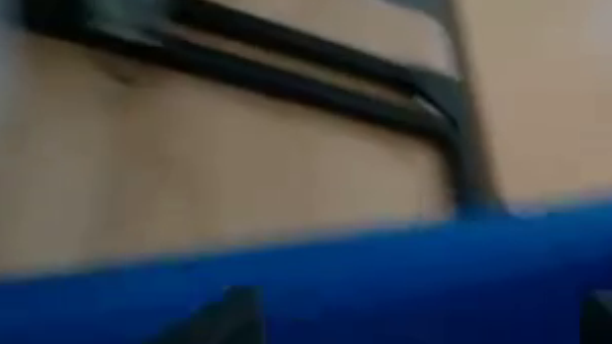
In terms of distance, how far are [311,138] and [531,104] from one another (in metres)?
0.317

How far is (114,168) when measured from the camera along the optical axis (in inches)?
18.58

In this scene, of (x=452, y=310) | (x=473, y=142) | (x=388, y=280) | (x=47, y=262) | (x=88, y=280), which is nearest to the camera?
(x=88, y=280)

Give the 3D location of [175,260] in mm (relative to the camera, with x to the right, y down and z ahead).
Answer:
(-43, 30, 223)

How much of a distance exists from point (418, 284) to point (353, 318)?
0.098ft

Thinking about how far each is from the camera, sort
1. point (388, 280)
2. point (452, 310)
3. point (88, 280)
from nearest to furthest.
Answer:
point (88, 280) < point (388, 280) < point (452, 310)

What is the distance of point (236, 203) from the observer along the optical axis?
1.630ft

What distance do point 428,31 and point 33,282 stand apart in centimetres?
59.1

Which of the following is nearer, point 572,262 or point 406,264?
point 406,264

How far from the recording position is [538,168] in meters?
0.677

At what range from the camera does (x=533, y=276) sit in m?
0.303

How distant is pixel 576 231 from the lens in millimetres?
297

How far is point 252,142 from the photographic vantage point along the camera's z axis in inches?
21.11

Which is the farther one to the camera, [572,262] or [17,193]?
[17,193]

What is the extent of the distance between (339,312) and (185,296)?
0.209 ft

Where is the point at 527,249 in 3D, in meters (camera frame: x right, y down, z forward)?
(0.099, 0.035, 0.283)

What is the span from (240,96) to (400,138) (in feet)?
0.507

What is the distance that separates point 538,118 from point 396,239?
1.746 feet

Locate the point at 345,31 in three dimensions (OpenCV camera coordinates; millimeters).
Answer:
(41, -140, 661)

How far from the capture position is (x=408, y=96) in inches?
24.75

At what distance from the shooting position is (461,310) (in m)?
0.307

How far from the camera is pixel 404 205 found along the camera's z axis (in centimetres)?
56.7

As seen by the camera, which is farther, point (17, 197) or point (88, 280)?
point (17, 197)
